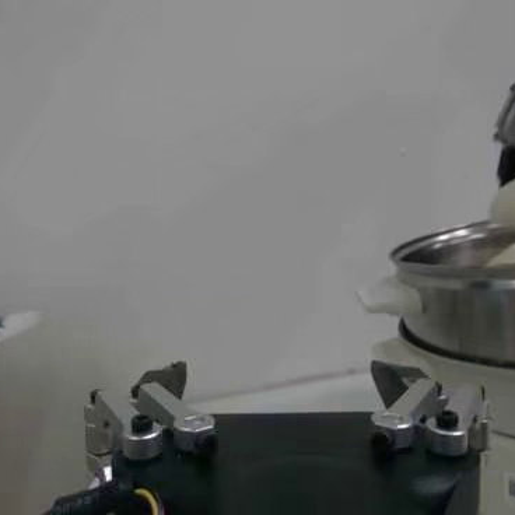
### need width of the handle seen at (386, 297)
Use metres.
0.050 metres

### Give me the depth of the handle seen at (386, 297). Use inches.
14.9 inches

